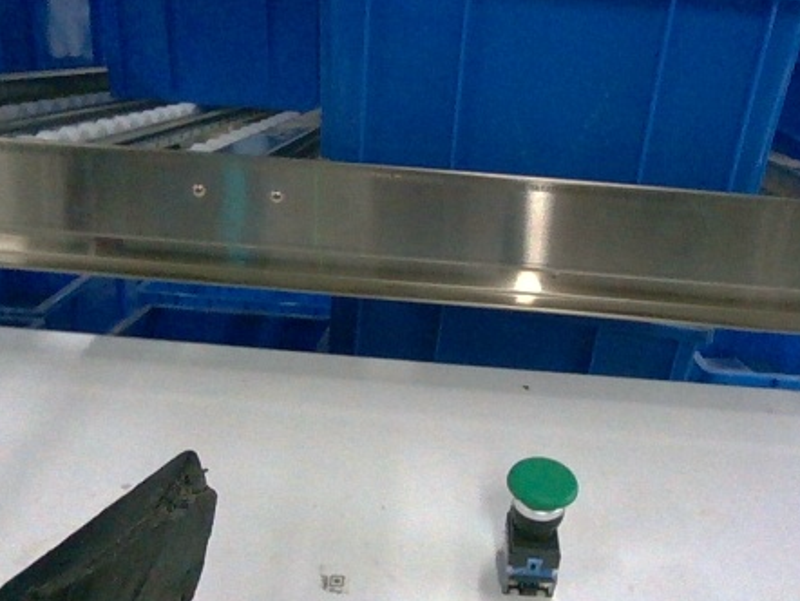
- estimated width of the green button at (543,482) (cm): 3.3
